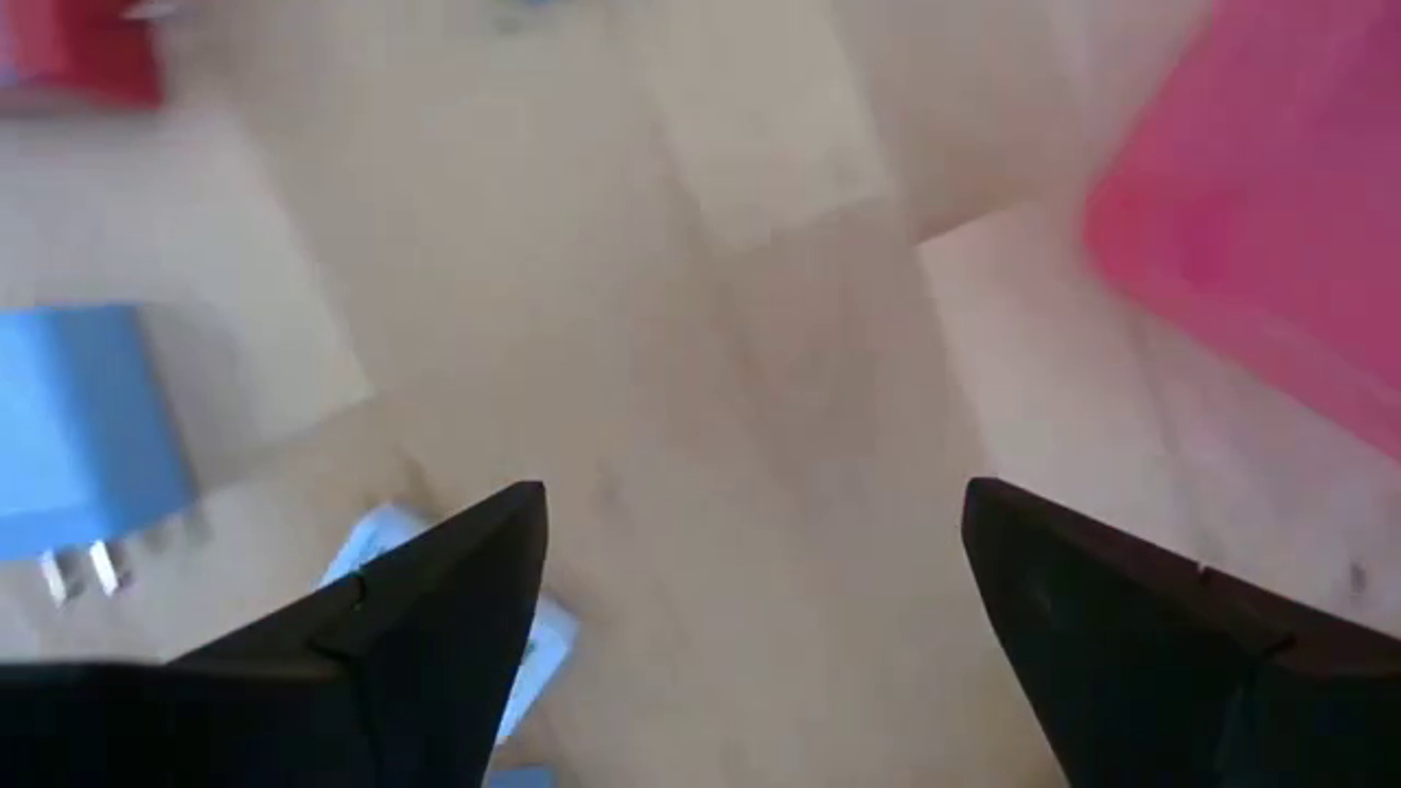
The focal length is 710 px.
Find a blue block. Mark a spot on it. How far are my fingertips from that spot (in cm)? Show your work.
Where the fingertips would meet: at (766, 511), depth ≈ 10.9 cm
Blue block: at (77, 447), depth ≈ 16.1 cm
Ahead = object depth - fingertip depth = 16.1 - 10.9 = 5.2 cm
Right of the fingertips ≈ -15.2 cm
Down from the fingertips ≈ -0.5 cm
Distance = √(ahead² + right² + down²) = √(5.2² + (-15.2)² + (-0.5)²) = 16.1 cm
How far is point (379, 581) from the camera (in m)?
0.072
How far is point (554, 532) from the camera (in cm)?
19.2
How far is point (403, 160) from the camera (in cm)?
17.4
